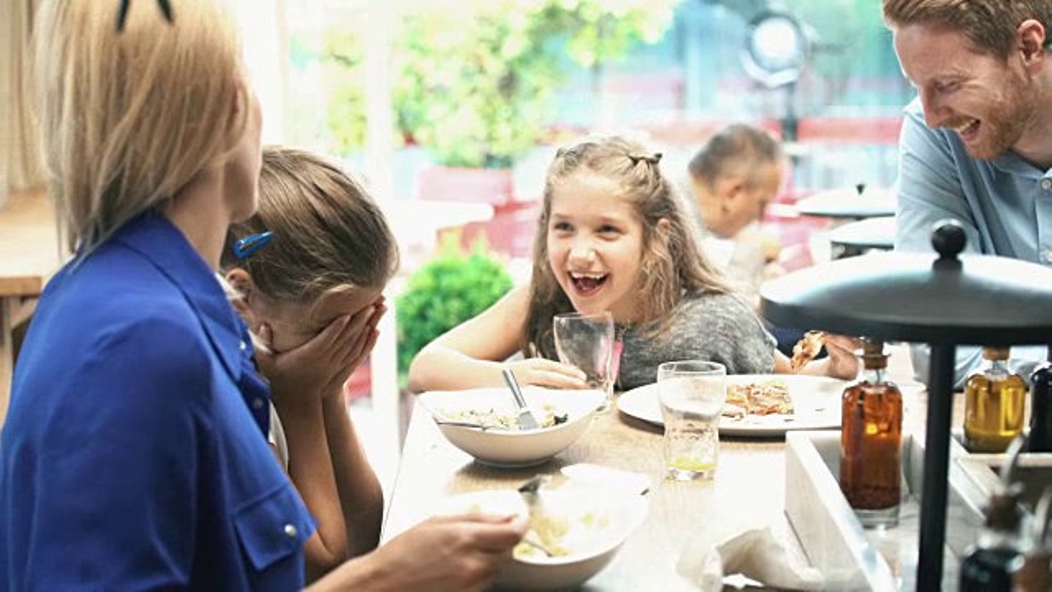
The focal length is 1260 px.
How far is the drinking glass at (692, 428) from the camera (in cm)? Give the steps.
Edges: (692, 359), (692, 480)
Actual span across the line of sight ≈ 15.9 cm
Apparent span = 480 − 359 = 121 px
Depth = focal length × actual span ÷ apparent span = 1260 × 15.9 ÷ 121 = 165.6 cm
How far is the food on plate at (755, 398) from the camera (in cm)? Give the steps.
Edges: (725, 401), (792, 398)
Actual span across the line of sight ≈ 10.2 cm
Apparent span = √((792 − 725)² + (401 − 398)²) = 67 px
Depth = focal length × actual span ÷ apparent span = 1260 × 10.2 ÷ 67 = 191.8 cm
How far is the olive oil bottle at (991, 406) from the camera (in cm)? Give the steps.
Edges: (993, 347), (993, 453)
Actual span across the line of sight ≈ 12.4 cm
Apparent span = 453 − 347 = 106 px
Depth = focal length × actual span ÷ apparent span = 1260 × 12.4 ÷ 106 = 147.4 cm
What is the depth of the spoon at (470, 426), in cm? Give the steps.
Edges: (435, 421), (505, 429)
Actual span across the line of sight ≈ 9.3 cm
Apparent span = √((505 − 435)² + (429 − 421)²) = 70 px
Depth = focal length × actual span ÷ apparent span = 1260 × 9.3 ÷ 70 = 167.4 cm
